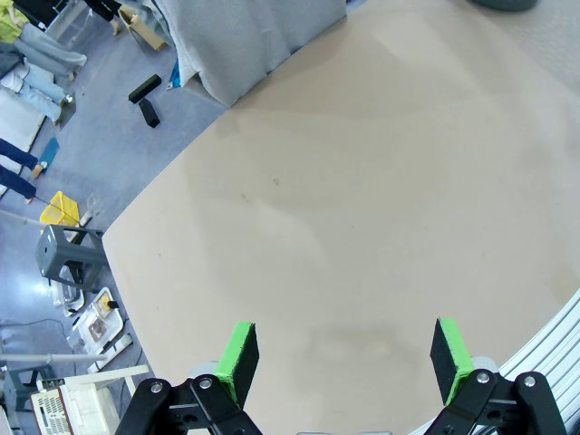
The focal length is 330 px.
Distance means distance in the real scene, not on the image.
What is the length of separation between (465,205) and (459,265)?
0.253 feet

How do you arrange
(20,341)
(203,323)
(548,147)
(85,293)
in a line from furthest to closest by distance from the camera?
(20,341) → (85,293) → (203,323) → (548,147)

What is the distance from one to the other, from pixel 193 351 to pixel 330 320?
8.90 inches

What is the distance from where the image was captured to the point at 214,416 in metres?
0.079

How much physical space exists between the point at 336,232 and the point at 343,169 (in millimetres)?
89

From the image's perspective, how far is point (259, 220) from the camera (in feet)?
1.580

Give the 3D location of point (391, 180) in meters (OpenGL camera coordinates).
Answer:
(0.137, 0.055, -0.424)

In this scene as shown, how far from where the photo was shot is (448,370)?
0.096 m

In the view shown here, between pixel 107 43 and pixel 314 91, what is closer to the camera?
pixel 314 91

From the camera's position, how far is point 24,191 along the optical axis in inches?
89.54

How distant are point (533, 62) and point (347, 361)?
53.4 centimetres

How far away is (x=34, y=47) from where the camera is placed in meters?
2.050

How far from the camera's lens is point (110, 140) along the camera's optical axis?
2.069m

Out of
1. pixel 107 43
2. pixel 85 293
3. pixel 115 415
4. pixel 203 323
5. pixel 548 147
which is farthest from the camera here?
pixel 107 43

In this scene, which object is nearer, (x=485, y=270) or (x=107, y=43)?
(x=485, y=270)

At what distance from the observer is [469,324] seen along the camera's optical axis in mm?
344

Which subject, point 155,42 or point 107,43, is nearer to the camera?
point 155,42

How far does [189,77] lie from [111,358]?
1.736 metres

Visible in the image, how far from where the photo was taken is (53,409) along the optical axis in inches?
38.96

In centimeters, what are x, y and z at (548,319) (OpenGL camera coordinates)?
(32.4, -12.2, -30.4)

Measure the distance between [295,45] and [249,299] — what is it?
43.6 centimetres

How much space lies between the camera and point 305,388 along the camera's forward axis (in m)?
0.399

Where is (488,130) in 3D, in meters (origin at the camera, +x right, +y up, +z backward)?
(0.278, 0.128, -0.385)
